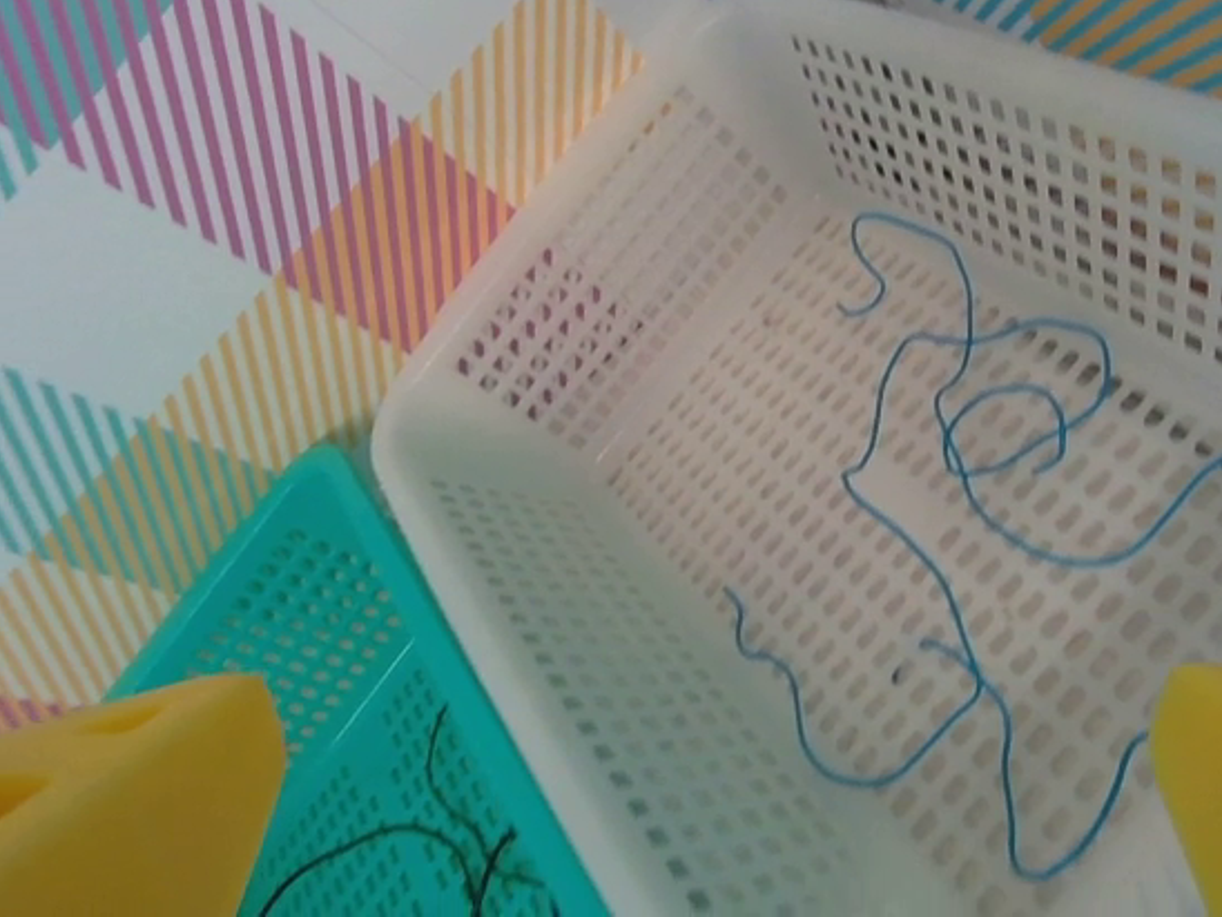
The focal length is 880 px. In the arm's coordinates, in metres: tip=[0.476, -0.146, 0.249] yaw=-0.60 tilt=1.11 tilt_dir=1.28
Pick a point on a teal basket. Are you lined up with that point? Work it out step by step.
Teal basket: at (413, 811)
Spot straight below the gripper: (1118, 848)
Offset right in the image ≈ -0.307 m
Offset up in the image ≈ 0.030 m
Image right, in the arm's axes = (cos(yaw), sin(yaw)) = (cos(-0.60), sin(-0.60)) = (0.825, -0.565)
Image up, in the arm's axes = (-sin(yaw), cos(yaw)) = (0.565, 0.825)
Move = offset right · image right + offset up · image up = -0.307 · (0.825, -0.565) + 0.030 · (0.565, 0.825) = (-0.236, 0.198) m
Target = tip + move = (0.476, -0.146) + (-0.236, 0.198) = (0.240, 0.052) m
Distance to move = √((-0.236)² + 0.198²) = 0.308 m
Lined up (within 0.02 m)? 0.308 ≥ 0.02, so no
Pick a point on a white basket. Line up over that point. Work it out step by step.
White basket: at (623, 427)
Spot straight below the gripper: (1118, 848)
Offset right in the image ≈ -0.182 m
Offset up in the image ≈ 0.194 m
Image right, in the arm's axes = (cos(yaw), sin(yaw)) = (cos(-0.60), sin(-0.60)) = (0.825, -0.565)
Image up, in the arm's axes = (-sin(yaw), cos(yaw)) = (0.565, 0.825)
Move = offset right · image right + offset up · image up = -0.182 · (0.825, -0.565) + 0.194 · (0.565, 0.825) = (-0.041, 0.263) m
Target = tip + move = (0.476, -0.146) + (-0.041, 0.263) = (0.435, 0.117) m
Distance to move = √((-0.041)² + 0.263²) = 0.266 m
Lined up before moving (within 0.02 m)? 0.266 ≥ 0.02, so no
